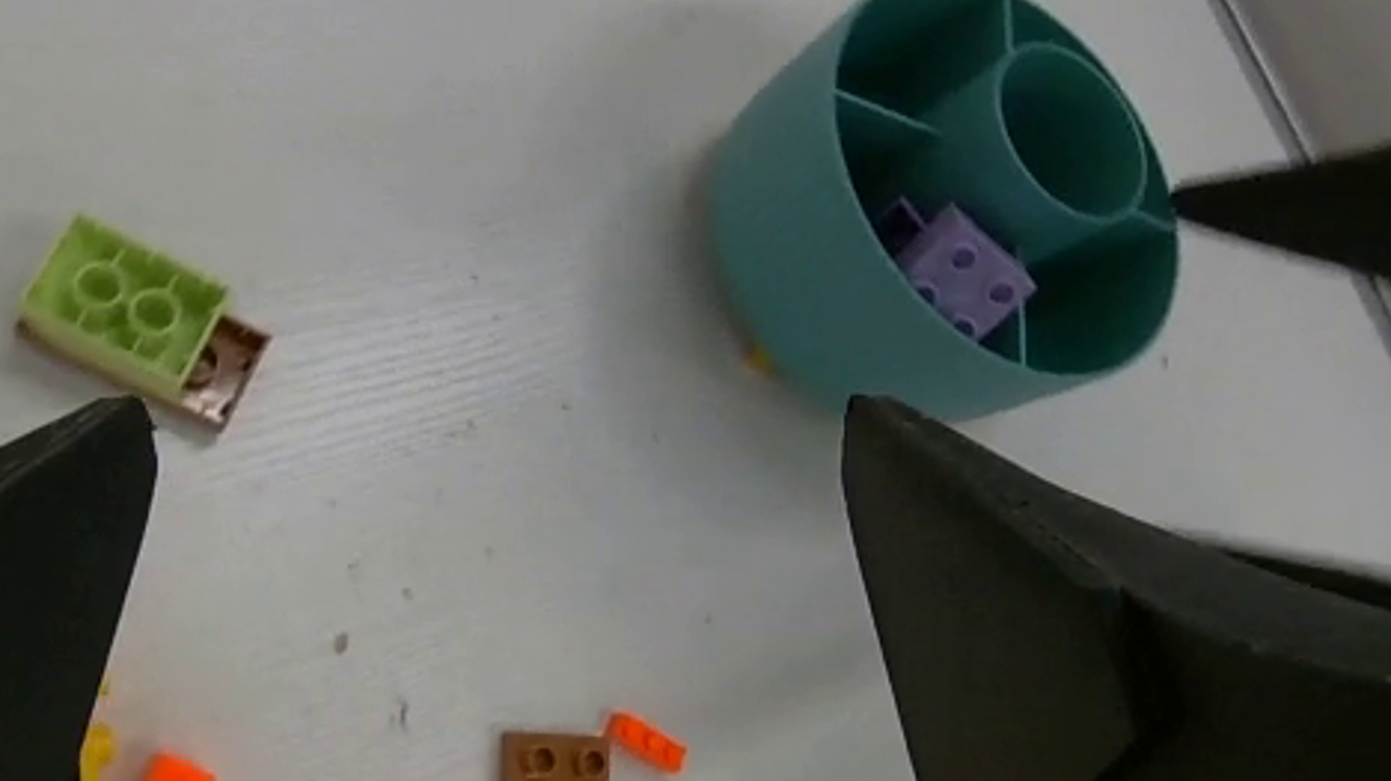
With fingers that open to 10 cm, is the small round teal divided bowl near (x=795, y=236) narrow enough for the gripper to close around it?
No
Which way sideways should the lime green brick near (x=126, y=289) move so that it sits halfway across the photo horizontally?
Right
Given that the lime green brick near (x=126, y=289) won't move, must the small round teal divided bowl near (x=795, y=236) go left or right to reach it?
Left
